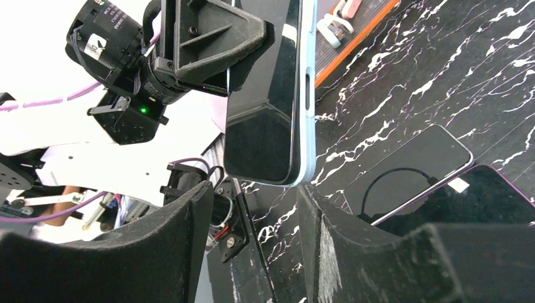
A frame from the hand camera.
Is the fingertip distance to the black phone at (478, 199) shorter than 50 centimetres?
Answer: yes
